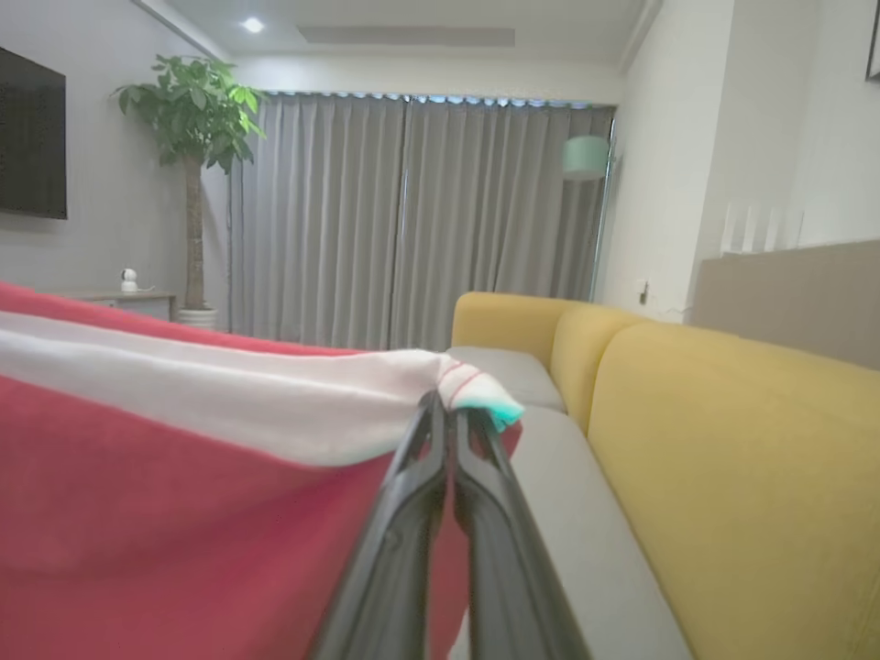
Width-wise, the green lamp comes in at 0.28 metres.
